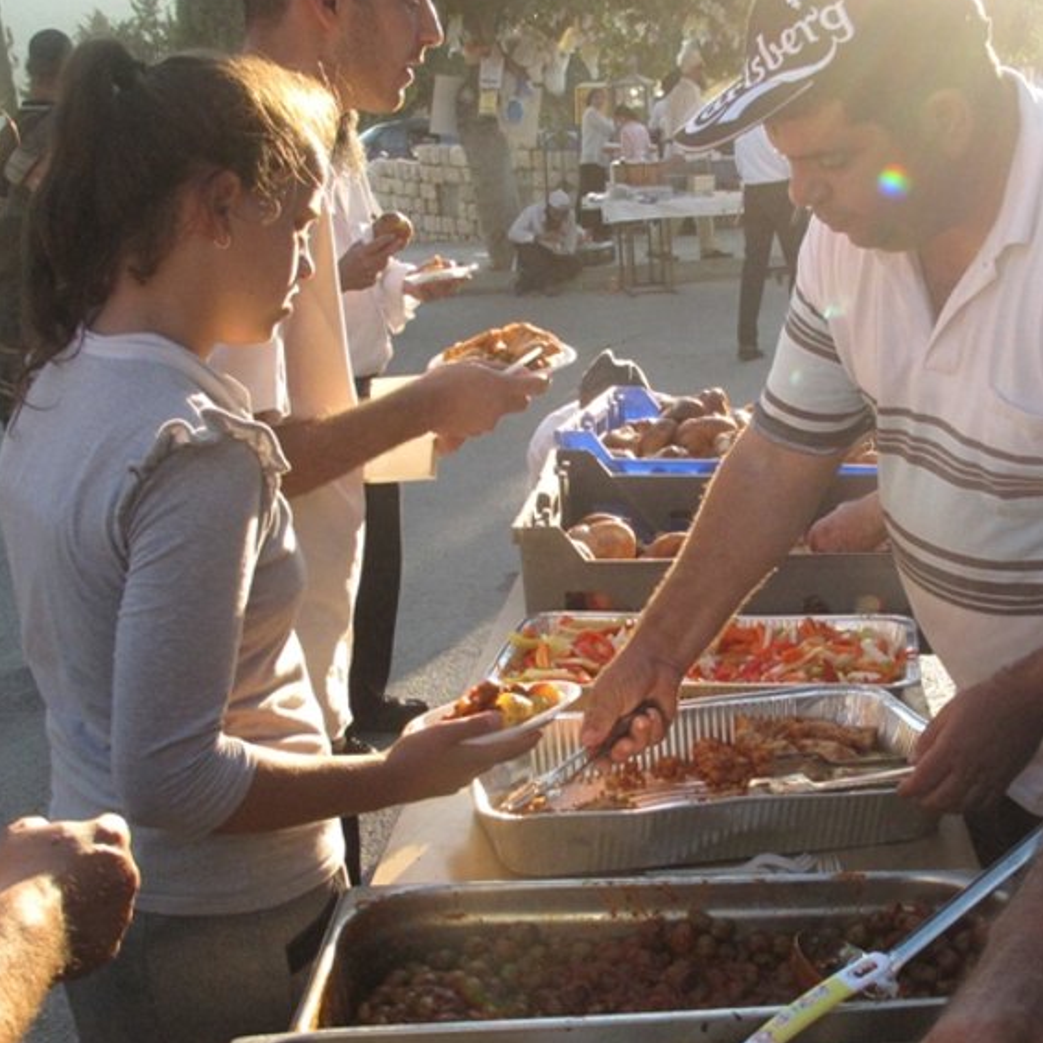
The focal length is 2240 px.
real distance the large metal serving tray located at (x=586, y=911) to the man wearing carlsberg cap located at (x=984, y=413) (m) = 0.53
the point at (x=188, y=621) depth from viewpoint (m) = 1.63
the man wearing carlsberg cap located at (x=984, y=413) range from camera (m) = 1.87
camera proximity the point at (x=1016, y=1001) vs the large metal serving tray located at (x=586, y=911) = point at (x=1016, y=1001)
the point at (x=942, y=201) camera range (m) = 1.88
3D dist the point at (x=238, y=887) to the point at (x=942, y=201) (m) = 0.81
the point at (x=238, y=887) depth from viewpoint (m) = 1.82
